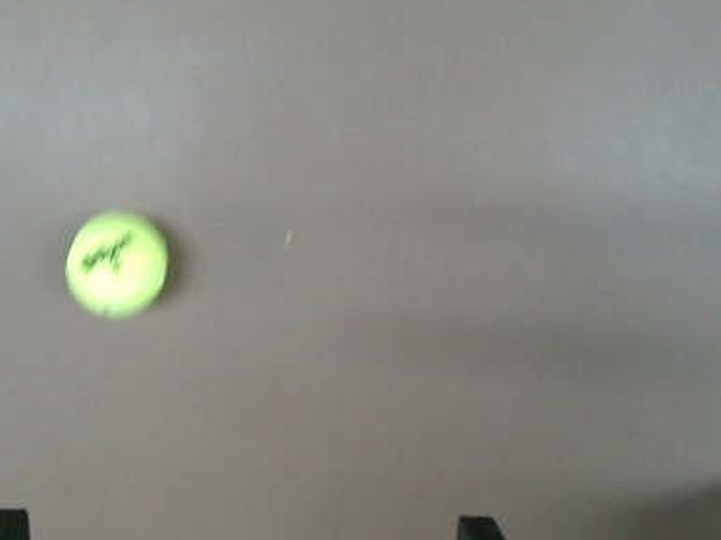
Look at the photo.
> Looking at this photo, what's the depth of the spot at [99, 141]?
1) 31.0 cm 2) 52.1 cm 3) 18.4 cm
2) 52.1 cm
> Compute the depth of the spot at [367, 290] in camera coordinates.
1) 55.3 cm 2) 119.8 cm
1) 55.3 cm
> Depth to the spot at [387, 15], please.
1) 12.6 cm 2) 52.5 cm 3) 25.7 cm 4) 6.2 cm
2) 52.5 cm
> How far away does the spot at [361, 170] sit from the point where this was shot?
1) 28.2 cm 2) 53.9 cm
2) 53.9 cm
> How far back from the lens is the spot at [301, 348]?
1) 55.5 cm 2) 104.7 cm 3) 197.5 cm
1) 55.5 cm
> I want to know how far the spot at [411, 511] is from the camera.
1) 108.6 cm 2) 58.1 cm
2) 58.1 cm
> How far away does the spot at [634, 425] sit from the point where this was shot?
1) 36.9 cm 2) 58.5 cm 3) 23.2 cm 4) 14.7 cm
2) 58.5 cm
